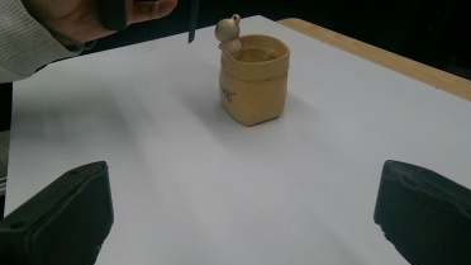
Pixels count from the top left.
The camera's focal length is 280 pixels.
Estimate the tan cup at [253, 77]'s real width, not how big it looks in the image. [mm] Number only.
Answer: 72
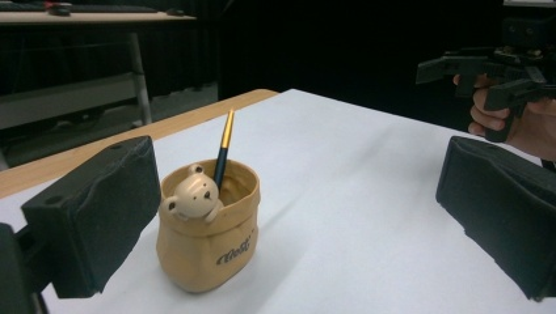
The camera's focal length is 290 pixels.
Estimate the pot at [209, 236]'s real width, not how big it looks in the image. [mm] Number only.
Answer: 75
